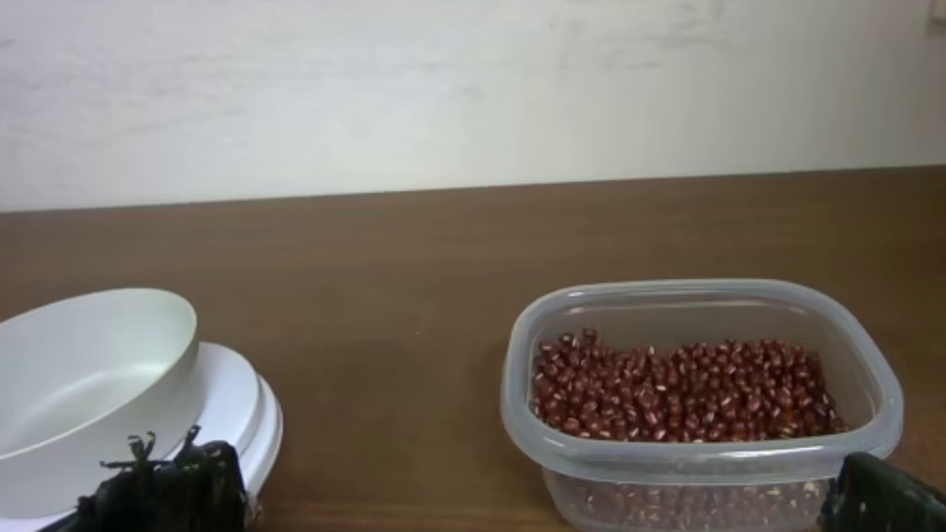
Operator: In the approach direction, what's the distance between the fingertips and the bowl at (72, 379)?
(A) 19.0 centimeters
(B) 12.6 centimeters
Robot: A
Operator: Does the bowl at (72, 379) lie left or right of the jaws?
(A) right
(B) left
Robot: B
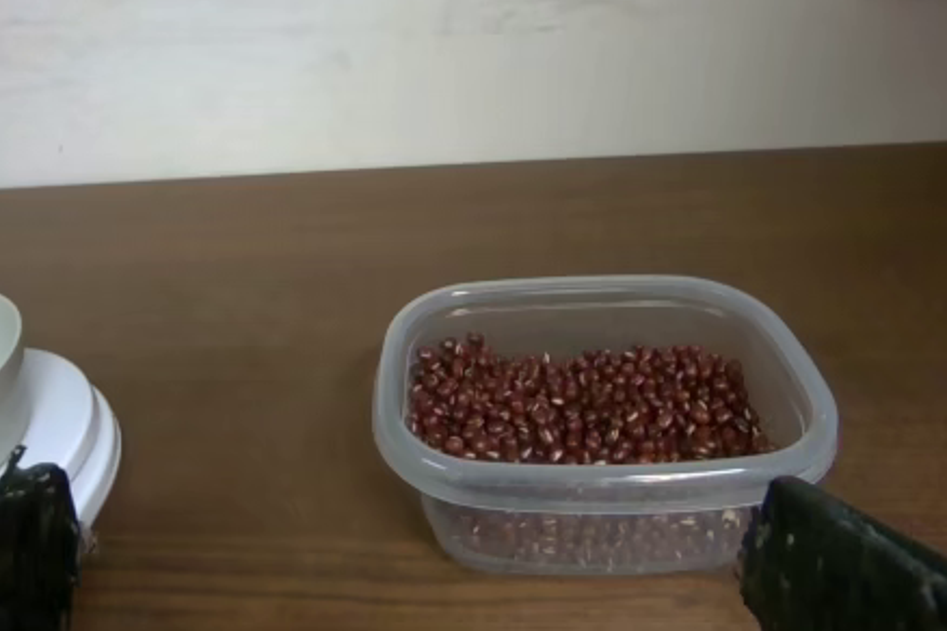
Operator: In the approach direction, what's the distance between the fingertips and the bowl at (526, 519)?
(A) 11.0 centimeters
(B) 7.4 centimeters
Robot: A
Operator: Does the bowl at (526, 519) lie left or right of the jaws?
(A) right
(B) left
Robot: A
